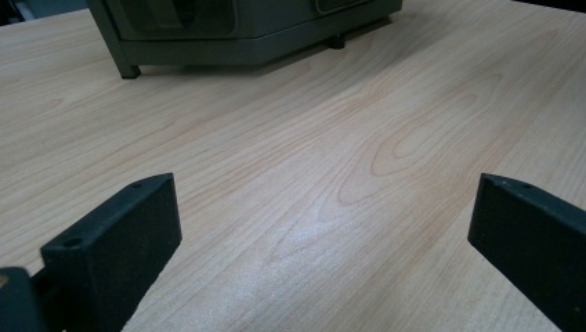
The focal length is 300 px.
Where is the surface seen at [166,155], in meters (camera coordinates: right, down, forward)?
(-0.088, -0.008, 0.210)

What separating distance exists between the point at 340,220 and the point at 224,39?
19.8 centimetres

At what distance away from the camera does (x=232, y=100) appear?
10.58 inches

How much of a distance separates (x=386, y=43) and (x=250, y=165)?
10.72 inches

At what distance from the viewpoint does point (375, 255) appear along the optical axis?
0.146 meters

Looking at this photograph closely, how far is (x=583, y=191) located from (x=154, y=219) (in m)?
0.229

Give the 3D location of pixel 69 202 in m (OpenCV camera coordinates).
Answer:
(-0.133, 0.021, 0.177)

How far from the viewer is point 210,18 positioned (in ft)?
0.833

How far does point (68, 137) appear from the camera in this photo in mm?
229

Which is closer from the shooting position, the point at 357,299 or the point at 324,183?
the point at 357,299

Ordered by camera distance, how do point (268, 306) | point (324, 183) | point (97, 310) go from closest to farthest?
point (97, 310)
point (268, 306)
point (324, 183)

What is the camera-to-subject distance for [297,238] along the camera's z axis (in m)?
0.154

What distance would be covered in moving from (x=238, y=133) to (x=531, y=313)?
0.195m

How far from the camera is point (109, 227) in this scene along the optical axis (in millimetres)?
64

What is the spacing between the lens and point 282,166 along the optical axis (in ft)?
0.649

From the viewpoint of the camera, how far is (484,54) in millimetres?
340

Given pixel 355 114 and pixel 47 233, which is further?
pixel 355 114
